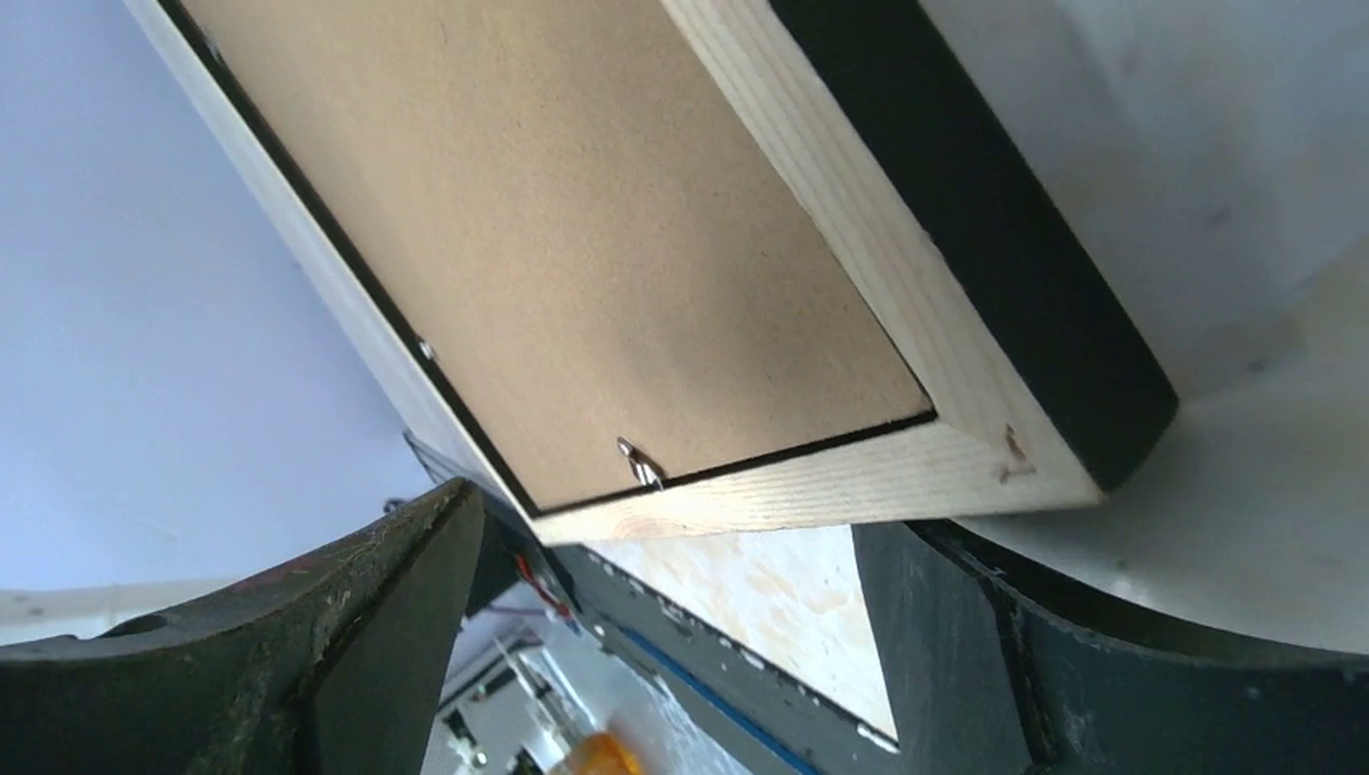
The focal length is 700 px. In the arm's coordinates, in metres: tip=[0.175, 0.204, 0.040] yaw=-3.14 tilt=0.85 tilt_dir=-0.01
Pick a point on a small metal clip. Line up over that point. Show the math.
Small metal clip: pixel (648, 475)
Where the gripper would land: (737, 436)
Error right in the picture ≈ -0.036 m
Error up in the picture ≈ -0.058 m
Picture right, in the arm's axes = (cos(yaw), sin(yaw)) = (cos(-3.14), sin(-3.14)) = (-1.000, -0.002)
Picture up, in the arm's axes = (-sin(yaw), cos(yaw)) = (0.002, -1.000)
Move = error right × picture right + error up × picture up = -0.036 × (-1.000, -0.002) + (-0.058) × (0.002, -1.000) = (0.036, 0.058) m
Target = tip + move = (0.175, 0.204) + (0.036, 0.058) = (0.211, 0.262) m
Length of the move = √(0.036² + 0.058²) = 0.068 m
Already lined up (within 0.02 m)? 0.068 ≥ 0.02, so no
